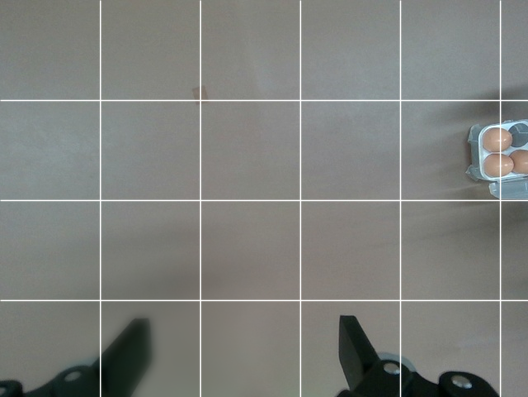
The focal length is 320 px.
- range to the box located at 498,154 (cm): 55.8
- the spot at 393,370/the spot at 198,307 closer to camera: spot at 393,370
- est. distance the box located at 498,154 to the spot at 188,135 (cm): 55.0
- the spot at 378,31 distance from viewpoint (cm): 55.2
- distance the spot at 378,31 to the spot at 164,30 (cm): 37.1
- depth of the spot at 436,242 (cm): 61.3
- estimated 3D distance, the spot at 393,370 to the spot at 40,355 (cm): 76.3
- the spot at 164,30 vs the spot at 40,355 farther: spot at 40,355
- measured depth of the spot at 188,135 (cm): 57.3
